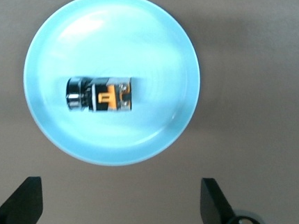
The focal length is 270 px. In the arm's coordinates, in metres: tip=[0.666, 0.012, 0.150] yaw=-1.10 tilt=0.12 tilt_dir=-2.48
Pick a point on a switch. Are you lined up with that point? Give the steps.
Switch: pixel (101, 95)
Going straight down, the gripper lands at: (126, 118)
Error right in the picture ~ -0.024 m
Error up in the picture ~ 0.035 m
Picture right, in the arm's axes = (cos(yaw), sin(yaw)) = (cos(-1.10), sin(-1.10)) = (0.454, -0.891)
Picture up, in the arm's axes = (-sin(yaw), cos(yaw)) = (0.891, 0.454)
Move = error right * picture right + error up * picture up = -0.024 * (0.454, -0.891) + 0.035 * (0.891, 0.454) = (0.020, 0.037) m
New position = tip + move = (0.666, 0.012) + (0.020, 0.037) = (0.686, 0.049) m
Length of the move = sqrt(0.020**2 + 0.037**2) = 0.042 m
Lined up (within 0.02 m)? 0.042 >= 0.02, so no
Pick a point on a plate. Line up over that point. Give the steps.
Plate: pixel (115, 25)
Going straight down, the gripper lands at: (126, 118)
Error right in the picture ~ -0.008 m
Error up in the picture ~ 0.104 m
Picture right, in the arm's axes = (cos(yaw), sin(yaw)) = (cos(-1.10), sin(-1.10)) = (0.454, -0.891)
Picture up, in the arm's axes = (-sin(yaw), cos(yaw)) = (0.891, 0.454)
Move = error right * picture right + error up * picture up = -0.008 * (0.454, -0.891) + 0.104 * (0.891, 0.454) = (0.089, 0.054) m
New position = tip + move = (0.666, 0.012) + (0.089, 0.054) = (0.755, 0.066) m
Length of the move = sqrt(0.089**2 + 0.054**2) = 0.104 m
Lined up to begin with (within 0.02 m)? 0.104 >= 0.02, so no
